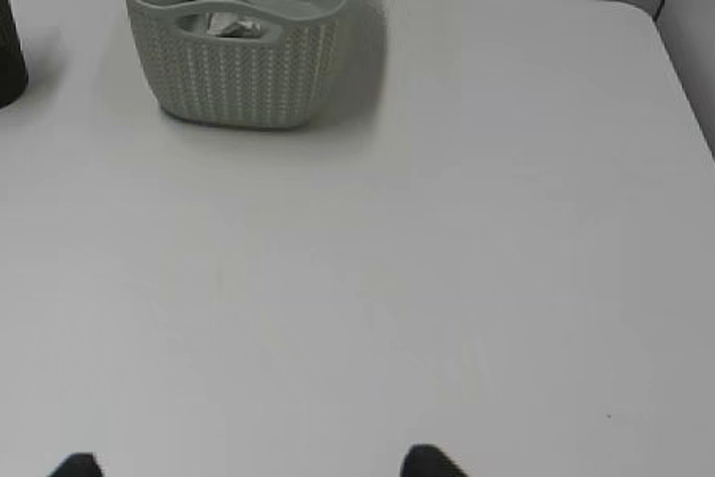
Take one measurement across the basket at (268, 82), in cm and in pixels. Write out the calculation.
Real span ≈ 13.1 cm
Edge pixels: (142, 64), (342, 64)
Span in pixels = 342 − 142 = 200 px
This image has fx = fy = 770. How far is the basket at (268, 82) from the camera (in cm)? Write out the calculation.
Distance from the camera = focal length × real span ÷ span in pixels = 770 × 13.1 ÷ 200 = 50.4 cm
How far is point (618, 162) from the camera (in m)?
0.510
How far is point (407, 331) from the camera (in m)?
0.421
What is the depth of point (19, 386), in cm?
39.7
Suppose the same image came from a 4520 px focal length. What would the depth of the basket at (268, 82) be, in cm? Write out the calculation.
Distance from the camera = focal length × real span ÷ span in pixels = 4520 × 13.1 ÷ 200 = 296.1 cm
